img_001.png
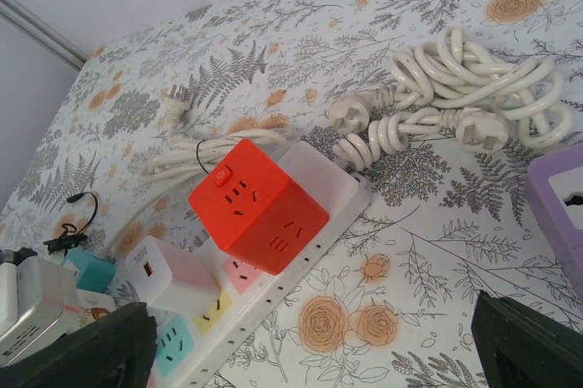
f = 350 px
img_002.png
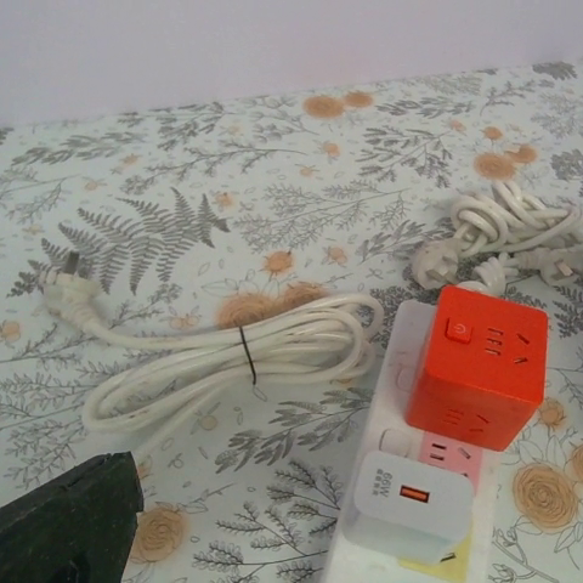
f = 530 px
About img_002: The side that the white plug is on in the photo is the right.
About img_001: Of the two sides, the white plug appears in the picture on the left.
